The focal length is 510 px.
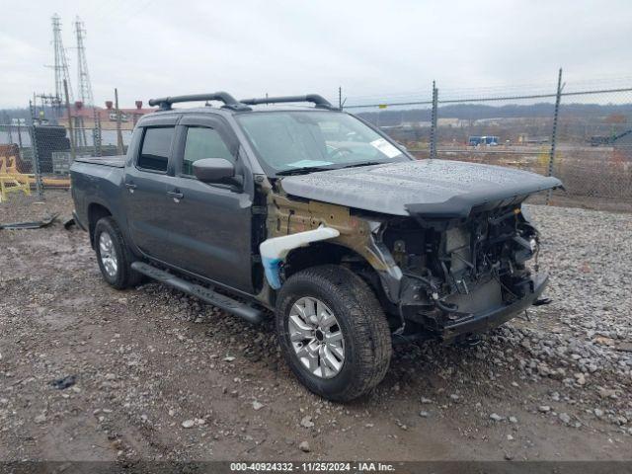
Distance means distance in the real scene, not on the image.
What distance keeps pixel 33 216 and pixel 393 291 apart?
983 centimetres

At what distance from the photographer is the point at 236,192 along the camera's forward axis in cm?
385

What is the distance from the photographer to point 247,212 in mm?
3750

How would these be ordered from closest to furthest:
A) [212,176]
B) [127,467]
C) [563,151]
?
[127,467] → [212,176] → [563,151]

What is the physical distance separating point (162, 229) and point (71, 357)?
4.37 feet

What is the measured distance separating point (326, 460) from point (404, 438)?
503 mm

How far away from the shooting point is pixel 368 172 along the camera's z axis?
3.73 metres

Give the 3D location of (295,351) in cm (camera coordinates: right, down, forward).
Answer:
(-14, 79, 355)

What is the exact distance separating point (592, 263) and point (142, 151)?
5.38 meters

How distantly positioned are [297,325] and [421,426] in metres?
1.02

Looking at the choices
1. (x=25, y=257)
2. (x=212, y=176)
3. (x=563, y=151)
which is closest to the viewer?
(x=212, y=176)

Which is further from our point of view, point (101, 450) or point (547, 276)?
point (547, 276)

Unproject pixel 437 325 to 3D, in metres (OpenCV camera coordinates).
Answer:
(0.73, 0.53, 3.08)

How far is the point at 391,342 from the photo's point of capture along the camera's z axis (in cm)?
319

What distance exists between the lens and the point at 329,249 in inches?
141

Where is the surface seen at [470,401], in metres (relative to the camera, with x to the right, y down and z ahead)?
(1.03, 1.10, 3.42)

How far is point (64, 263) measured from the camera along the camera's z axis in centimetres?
693

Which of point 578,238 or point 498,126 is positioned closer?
point 578,238

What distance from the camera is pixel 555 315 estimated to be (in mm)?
4711

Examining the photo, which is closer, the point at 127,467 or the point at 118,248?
the point at 127,467

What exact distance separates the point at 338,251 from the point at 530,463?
1.70 metres

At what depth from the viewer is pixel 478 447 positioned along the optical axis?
116 inches

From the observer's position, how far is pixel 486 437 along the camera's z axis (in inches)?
120
